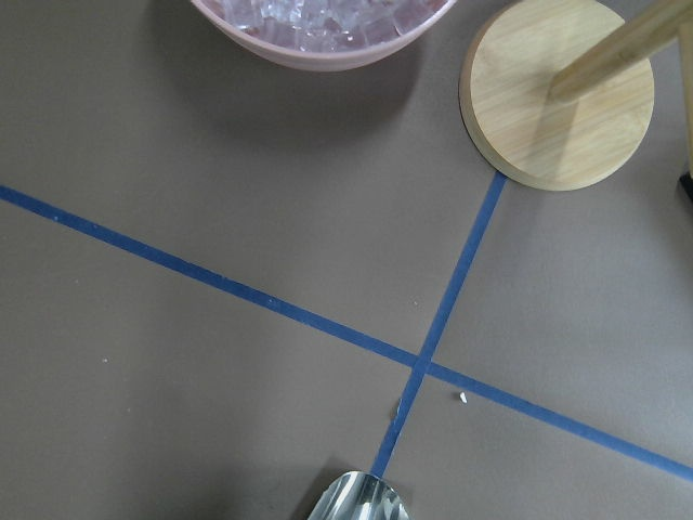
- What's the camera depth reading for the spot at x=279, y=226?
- around 37.1cm
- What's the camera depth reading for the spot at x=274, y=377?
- around 36.8cm
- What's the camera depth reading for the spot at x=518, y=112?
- around 37.3cm
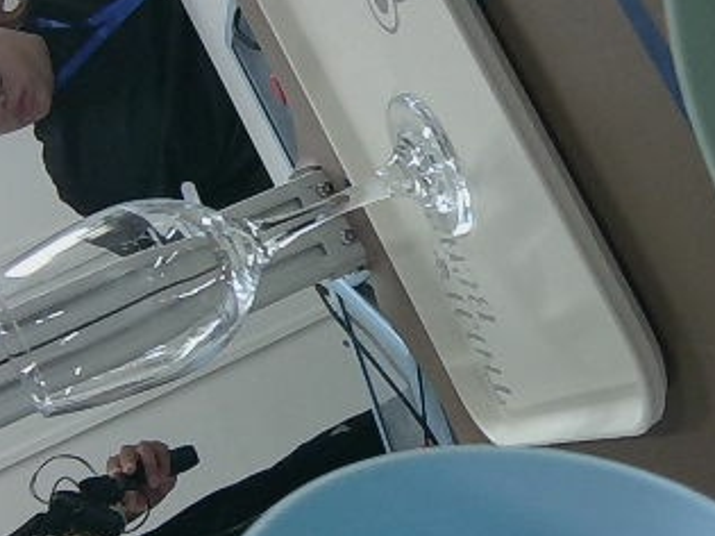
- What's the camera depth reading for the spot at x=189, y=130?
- around 150.8cm
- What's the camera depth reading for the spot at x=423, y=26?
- around 41.7cm
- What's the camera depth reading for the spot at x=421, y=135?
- around 46.5cm
